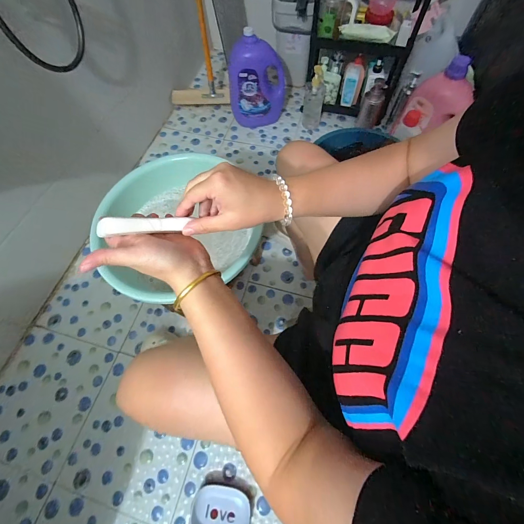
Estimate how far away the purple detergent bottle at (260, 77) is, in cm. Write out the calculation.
Edge pixels: (248, 26), (253, 128)
True size ≈ 41.6 cm
Size in the image = √((253 − 248)² + (128 − 26)²) = 102 px
Focal length ≈ 280 px
Depth = focal length × true size / size in the image = 280 × 41.6 / 102 = 114.2 cm
